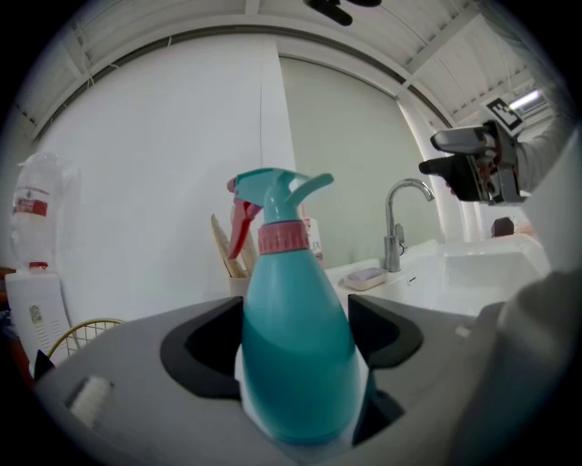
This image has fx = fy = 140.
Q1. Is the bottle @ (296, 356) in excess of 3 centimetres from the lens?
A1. yes

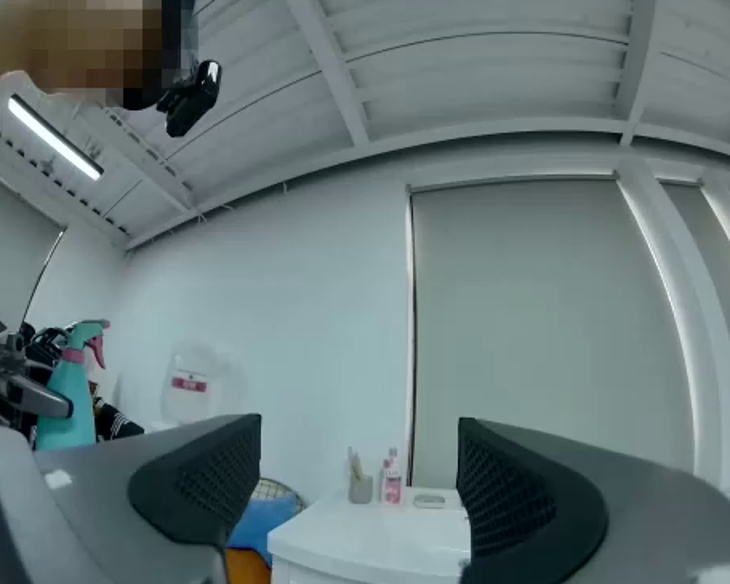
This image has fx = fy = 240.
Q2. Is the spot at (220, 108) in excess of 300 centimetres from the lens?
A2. no

